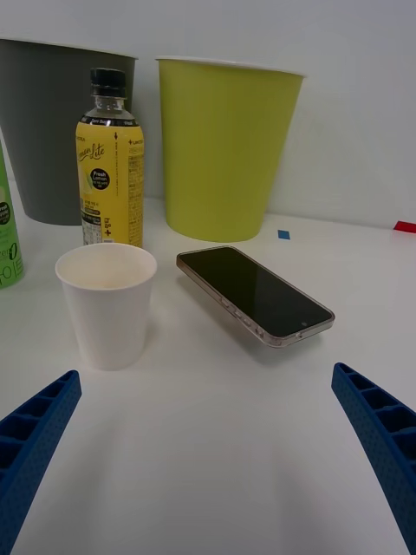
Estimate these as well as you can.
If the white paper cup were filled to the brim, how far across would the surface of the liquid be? About 6.4 cm.
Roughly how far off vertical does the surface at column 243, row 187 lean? About 4°.
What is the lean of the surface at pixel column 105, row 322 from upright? About 7°.
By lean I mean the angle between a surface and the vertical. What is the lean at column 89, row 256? About 16°.
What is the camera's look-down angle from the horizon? About 30°.
